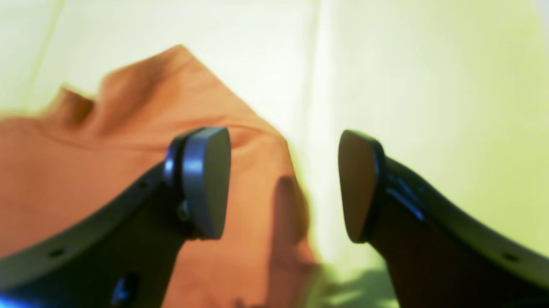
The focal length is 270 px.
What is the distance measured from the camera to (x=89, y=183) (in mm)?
217

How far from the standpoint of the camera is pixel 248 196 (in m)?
0.202

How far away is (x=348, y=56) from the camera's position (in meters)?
0.229

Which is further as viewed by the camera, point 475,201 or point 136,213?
point 475,201

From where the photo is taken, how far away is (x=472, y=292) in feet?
0.171

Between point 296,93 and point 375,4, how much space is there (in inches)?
4.54

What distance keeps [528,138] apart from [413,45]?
0.115 m

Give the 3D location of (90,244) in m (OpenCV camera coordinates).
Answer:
(-0.038, 0.018, 0.055)

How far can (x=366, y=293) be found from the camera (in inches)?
7.15

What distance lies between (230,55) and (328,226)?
16.4 cm

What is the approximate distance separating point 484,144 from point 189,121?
23.5 cm

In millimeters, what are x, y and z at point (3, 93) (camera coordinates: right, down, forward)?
(-237, -53, 237)

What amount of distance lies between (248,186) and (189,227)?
0.114 metres

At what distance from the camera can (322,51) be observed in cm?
23.1

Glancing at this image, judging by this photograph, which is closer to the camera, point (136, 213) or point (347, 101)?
point (136, 213)

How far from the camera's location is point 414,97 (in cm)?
21.5

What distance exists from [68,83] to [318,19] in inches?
8.87

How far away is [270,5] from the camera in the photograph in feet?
0.803

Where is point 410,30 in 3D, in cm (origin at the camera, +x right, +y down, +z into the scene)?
(12.0, -10.9, 23.3)

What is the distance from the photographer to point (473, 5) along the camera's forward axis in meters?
0.238

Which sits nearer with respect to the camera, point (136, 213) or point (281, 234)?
point (136, 213)
